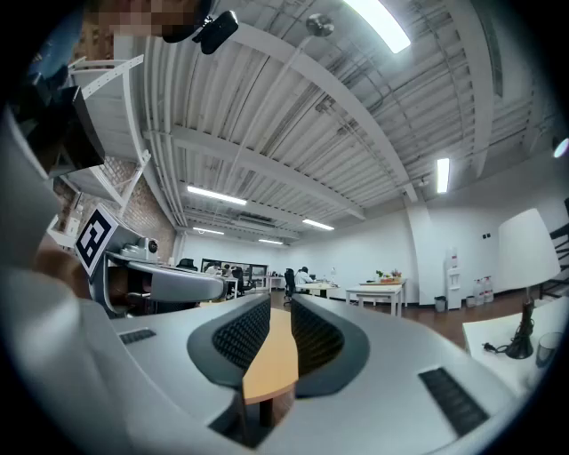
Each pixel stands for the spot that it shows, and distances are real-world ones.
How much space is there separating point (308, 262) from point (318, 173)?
404.0 cm

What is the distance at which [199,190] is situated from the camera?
2228 mm

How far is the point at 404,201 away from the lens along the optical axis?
9.394ft

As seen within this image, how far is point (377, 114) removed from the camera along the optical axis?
1.292 metres

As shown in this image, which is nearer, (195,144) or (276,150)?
(195,144)

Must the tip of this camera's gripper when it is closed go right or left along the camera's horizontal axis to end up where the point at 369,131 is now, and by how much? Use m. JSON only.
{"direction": "right", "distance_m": 1.080}

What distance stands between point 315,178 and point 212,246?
4.286 meters

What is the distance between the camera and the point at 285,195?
3538mm

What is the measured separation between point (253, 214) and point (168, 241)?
319.4 cm

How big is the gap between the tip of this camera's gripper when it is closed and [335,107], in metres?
2.130

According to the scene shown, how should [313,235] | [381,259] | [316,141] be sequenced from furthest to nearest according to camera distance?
[313,235] > [381,259] > [316,141]

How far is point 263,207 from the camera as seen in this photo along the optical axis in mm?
3971

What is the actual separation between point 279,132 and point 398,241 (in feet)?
12.739

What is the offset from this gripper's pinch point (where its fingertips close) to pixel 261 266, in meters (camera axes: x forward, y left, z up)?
(5.382, 0.898, -1.657)

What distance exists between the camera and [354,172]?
250.7 cm

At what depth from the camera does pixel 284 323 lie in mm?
755

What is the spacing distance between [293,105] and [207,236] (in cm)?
489.6

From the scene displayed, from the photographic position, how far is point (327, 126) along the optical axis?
1.639m

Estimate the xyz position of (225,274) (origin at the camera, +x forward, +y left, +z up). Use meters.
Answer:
(4.025, 1.879, -1.577)

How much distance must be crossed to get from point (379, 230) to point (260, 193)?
361.5cm

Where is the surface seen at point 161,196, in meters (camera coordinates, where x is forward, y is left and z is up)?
(2.668, 3.085, 0.732)

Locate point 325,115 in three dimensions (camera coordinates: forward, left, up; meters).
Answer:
(1.472, -0.578, 1.504)

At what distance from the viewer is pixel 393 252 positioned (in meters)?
3.051

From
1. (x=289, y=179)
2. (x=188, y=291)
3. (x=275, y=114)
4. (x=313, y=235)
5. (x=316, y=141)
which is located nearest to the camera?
(x=188, y=291)

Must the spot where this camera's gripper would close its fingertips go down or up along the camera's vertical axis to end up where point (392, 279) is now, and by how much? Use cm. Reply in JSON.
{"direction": "down", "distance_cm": 117.3}

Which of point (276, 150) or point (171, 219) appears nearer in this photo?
point (276, 150)
